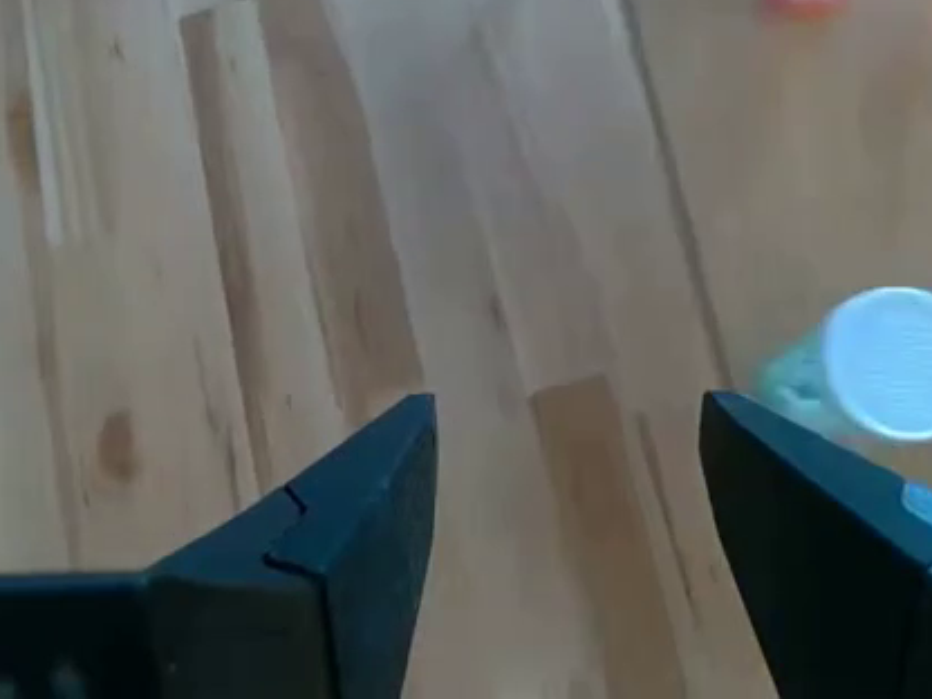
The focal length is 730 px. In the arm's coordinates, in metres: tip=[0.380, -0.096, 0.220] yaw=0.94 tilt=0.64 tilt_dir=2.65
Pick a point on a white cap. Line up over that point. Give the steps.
White cap: at (903, 350)
Where the gripper would land: (588, 474)
Offset right in the picture ≈ 0.055 m
Offset up in the picture ≈ 0.013 m
Picture right, in the arm's axes = (cos(yaw), sin(yaw)) = (cos(0.94), sin(0.94)) = (0.590, 0.808)
Picture up, in the arm's axes = (-sin(yaw), cos(yaw)) = (-0.808, 0.590)
Move = offset right × picture right + offset up × picture up = 0.055 × (0.590, 0.808) + 0.013 × (-0.808, 0.590) = (0.022, 0.052) m
Target = tip + move = (0.380, -0.096) + (0.022, 0.052) = (0.402, -0.044) m
Distance to move = √(0.022² + 0.052²) = 0.056 m
Lined up to begin with (within 0.02 m)? 0.056 ≥ 0.02, so no
